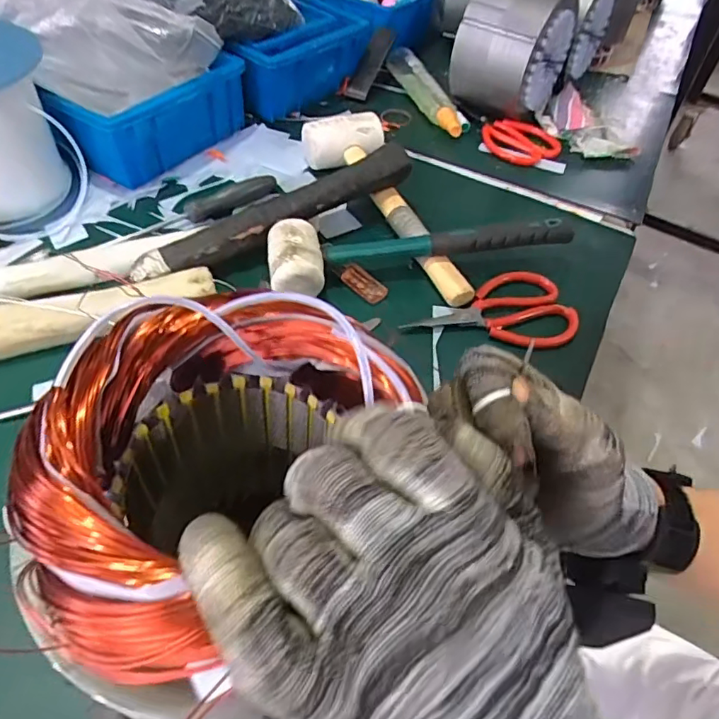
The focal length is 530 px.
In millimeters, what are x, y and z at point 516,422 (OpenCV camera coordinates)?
(56, 22, 188)

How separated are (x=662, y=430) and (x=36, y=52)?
1.453m

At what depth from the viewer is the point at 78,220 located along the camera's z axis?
53.1 cm

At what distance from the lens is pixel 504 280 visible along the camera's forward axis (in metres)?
0.503

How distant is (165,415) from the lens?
22.5 cm

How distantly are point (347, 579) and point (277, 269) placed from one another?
0.350 metres

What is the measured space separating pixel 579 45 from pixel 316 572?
0.861 metres

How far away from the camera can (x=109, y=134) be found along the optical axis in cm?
50.9

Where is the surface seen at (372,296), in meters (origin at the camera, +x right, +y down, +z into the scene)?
(0.012, -0.058, 0.486)

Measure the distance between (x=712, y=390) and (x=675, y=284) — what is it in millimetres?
403

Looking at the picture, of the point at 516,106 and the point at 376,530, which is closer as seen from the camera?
the point at 376,530

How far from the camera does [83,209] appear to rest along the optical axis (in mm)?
539

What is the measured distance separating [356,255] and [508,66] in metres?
0.398

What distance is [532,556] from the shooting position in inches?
6.31

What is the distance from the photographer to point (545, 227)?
0.496 m

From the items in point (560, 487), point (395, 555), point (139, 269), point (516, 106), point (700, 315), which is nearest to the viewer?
point (395, 555)

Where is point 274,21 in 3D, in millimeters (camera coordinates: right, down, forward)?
(-101, -400, 614)

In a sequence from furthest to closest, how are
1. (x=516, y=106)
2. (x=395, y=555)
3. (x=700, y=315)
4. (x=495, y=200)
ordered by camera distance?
(x=700, y=315)
(x=516, y=106)
(x=495, y=200)
(x=395, y=555)

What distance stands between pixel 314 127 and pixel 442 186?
0.162 metres

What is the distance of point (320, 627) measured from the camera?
13.2 cm

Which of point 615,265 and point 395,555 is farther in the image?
point 615,265

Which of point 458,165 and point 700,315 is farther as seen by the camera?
point 700,315

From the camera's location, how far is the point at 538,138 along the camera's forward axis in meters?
0.684
